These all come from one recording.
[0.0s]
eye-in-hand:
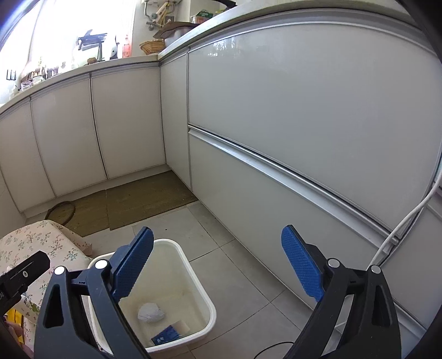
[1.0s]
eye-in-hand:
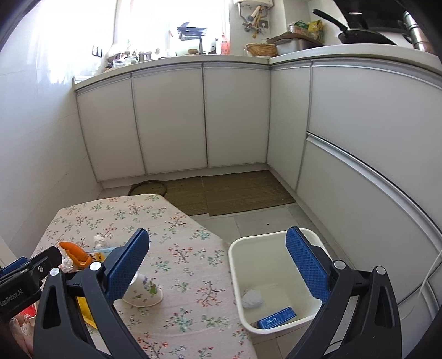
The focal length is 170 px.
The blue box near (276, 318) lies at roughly 32.2 cm from the camera.
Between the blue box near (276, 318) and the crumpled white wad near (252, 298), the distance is 10.9 cm.
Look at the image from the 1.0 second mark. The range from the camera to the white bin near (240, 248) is 36.4 cm.
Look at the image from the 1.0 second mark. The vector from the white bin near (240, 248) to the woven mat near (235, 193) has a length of 61.6 cm.
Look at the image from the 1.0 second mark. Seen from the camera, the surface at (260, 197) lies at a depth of 93.6 cm.
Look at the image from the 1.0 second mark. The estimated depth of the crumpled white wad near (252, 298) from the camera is 41.8 cm.
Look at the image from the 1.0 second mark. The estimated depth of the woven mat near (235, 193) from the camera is 97.2 cm.
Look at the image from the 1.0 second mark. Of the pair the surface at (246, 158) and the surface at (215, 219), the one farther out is the surface at (246, 158).
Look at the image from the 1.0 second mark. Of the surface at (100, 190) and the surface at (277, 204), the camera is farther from the surface at (100, 190).
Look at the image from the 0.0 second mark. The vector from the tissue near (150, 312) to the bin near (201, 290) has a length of 26.5 cm.
